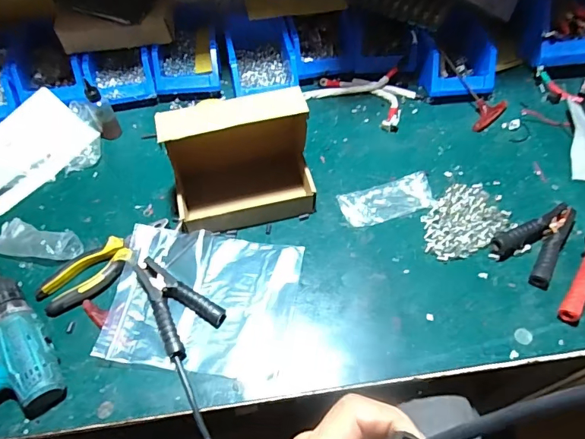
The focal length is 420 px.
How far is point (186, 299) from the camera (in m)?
0.556
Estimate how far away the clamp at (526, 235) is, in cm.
59.3
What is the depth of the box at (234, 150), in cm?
61.4
